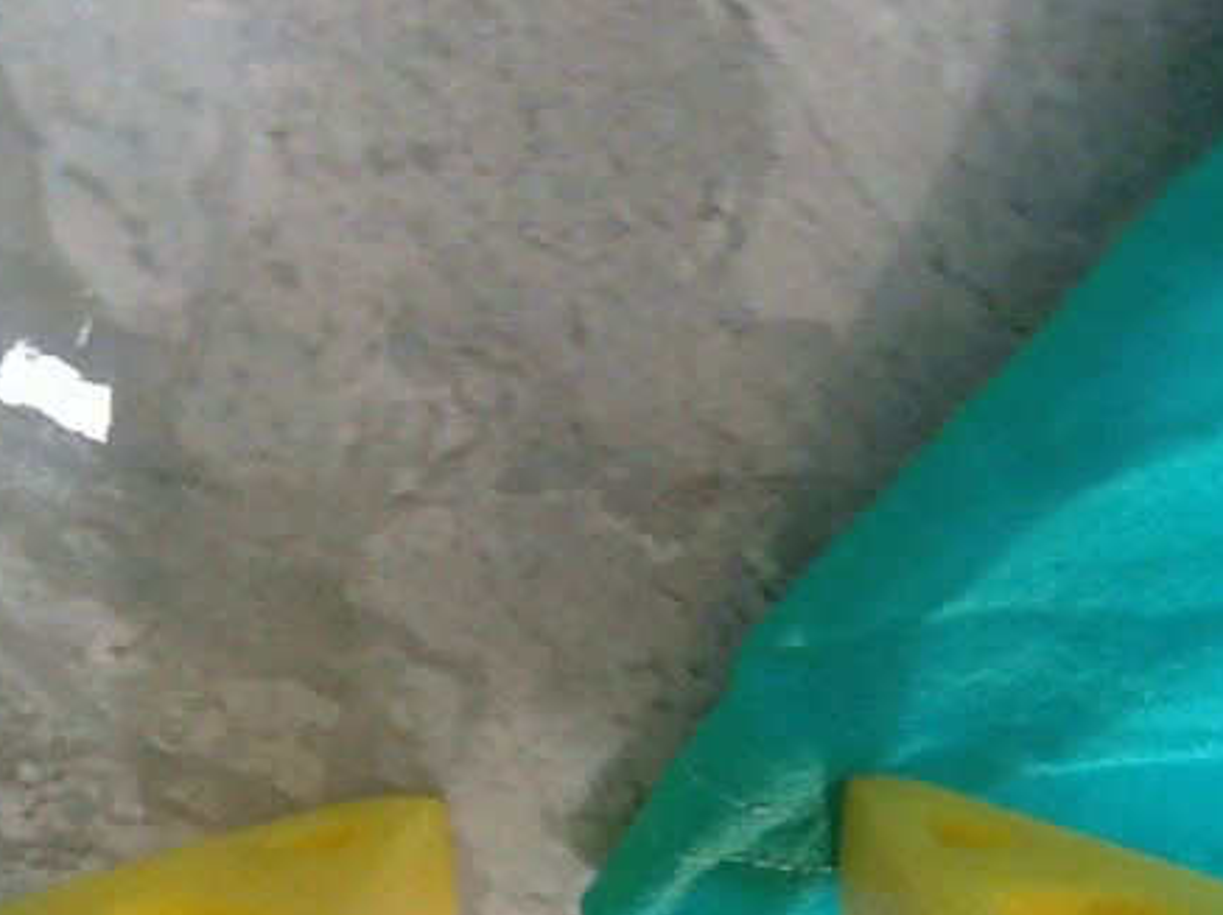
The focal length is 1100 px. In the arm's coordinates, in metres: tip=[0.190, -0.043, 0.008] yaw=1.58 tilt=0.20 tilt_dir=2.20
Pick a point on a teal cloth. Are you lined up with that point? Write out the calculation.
Teal cloth: at (1171, 605)
Spot straight below the gripper: (636, 837)
Error right in the picture ≈ 0.041 m
Error up in the picture ≈ 0.022 m
Picture right, in the arm's axes = (cos(yaw), sin(yaw)) = (cos(1.58), sin(1.58)) = (-0.009, 1.000)
Picture up, in the arm's axes = (-sin(yaw), cos(yaw)) = (-1.000, -0.009)
Move = error right × picture right + error up × picture up = 0.041 × (-0.009, 1.000) + 0.022 × (-1.000, -0.009) = (-0.022, 0.041) m
Target = tip + move = (0.190, -0.043) + (-0.022, 0.041) = (0.168, -0.002) m
Distance to move = √((-0.022)² + 0.041²) = 0.047 m
Lined up (within 0.02 m)? 0.047 ≥ 0.02, so no
